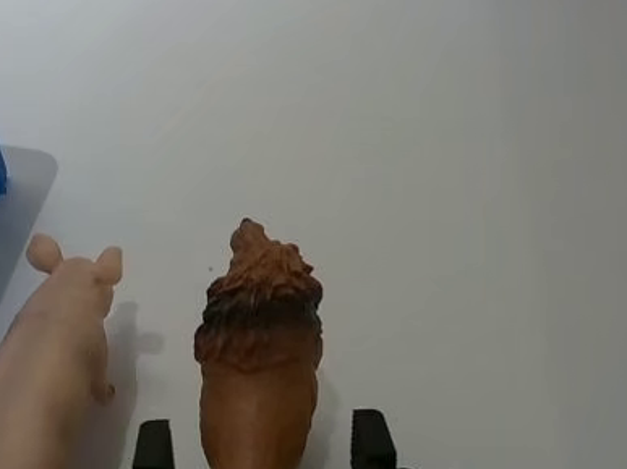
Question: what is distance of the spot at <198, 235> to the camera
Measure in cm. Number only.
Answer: 25.5

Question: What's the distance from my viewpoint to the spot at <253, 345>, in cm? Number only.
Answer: 15.4

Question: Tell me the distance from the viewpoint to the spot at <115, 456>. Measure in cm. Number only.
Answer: 18.8

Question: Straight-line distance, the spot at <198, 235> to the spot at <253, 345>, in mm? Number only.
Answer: 109

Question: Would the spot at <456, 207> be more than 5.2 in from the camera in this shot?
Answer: yes

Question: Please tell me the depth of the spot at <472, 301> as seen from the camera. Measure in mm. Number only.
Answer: 244

